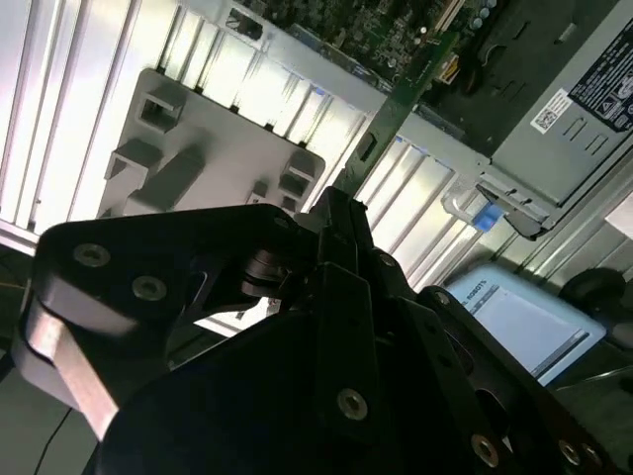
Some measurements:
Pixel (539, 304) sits 19 inches from the camera.
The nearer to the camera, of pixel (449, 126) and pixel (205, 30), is pixel (449, 126).
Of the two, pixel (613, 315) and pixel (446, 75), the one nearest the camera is pixel (446, 75).
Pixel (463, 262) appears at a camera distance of 20 inches.
